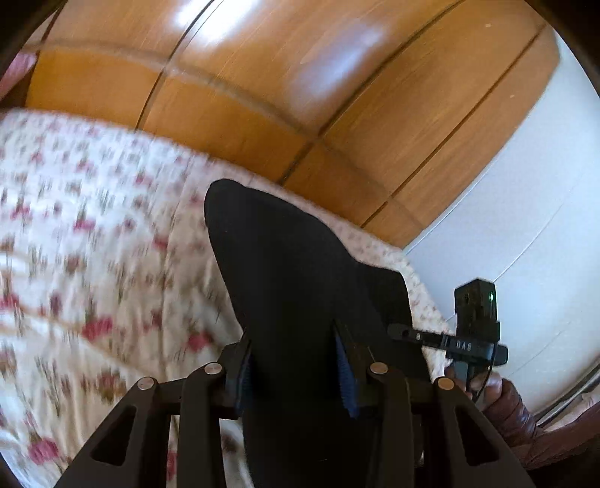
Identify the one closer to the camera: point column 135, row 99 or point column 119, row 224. Looks like point column 119, row 224.
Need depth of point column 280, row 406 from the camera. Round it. Somewhere near 10cm.
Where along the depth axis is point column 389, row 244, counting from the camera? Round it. Around 96cm.
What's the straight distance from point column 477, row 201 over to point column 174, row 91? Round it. Around 116cm.
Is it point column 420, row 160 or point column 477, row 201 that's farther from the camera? That's point column 477, row 201.
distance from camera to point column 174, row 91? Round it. I'd say 33cm.
